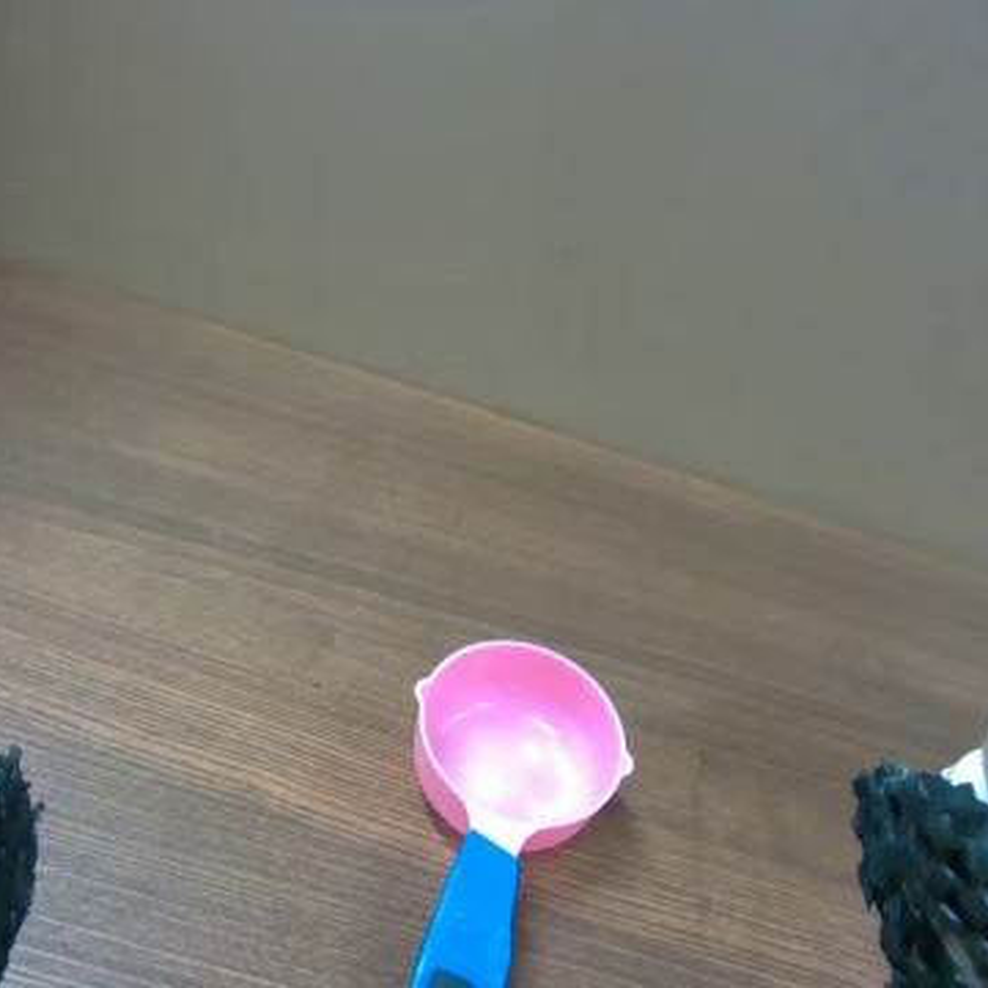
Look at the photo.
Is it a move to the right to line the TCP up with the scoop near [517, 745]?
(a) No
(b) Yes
b
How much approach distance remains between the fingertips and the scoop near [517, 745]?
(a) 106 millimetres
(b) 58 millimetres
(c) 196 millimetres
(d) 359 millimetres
c
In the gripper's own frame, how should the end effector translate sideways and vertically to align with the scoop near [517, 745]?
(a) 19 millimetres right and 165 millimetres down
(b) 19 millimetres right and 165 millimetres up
a
